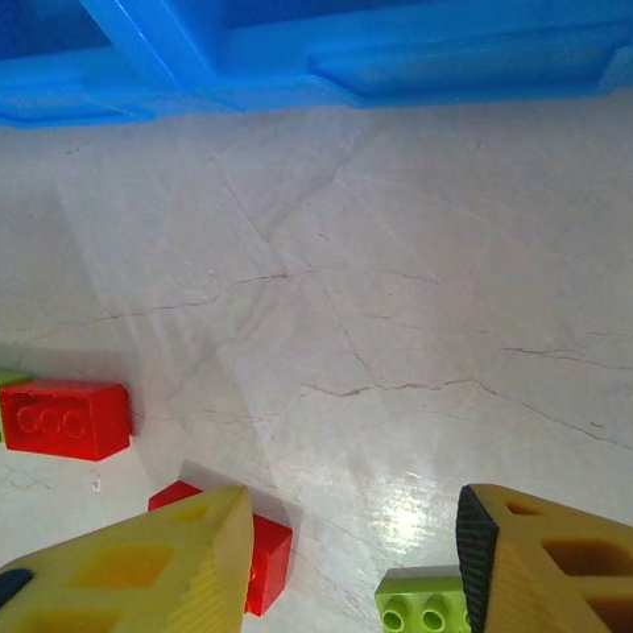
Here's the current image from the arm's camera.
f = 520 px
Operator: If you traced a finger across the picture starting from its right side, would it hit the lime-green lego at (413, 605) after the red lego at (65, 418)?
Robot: No
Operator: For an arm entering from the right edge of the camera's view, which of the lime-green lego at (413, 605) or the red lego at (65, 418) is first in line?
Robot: The lime-green lego
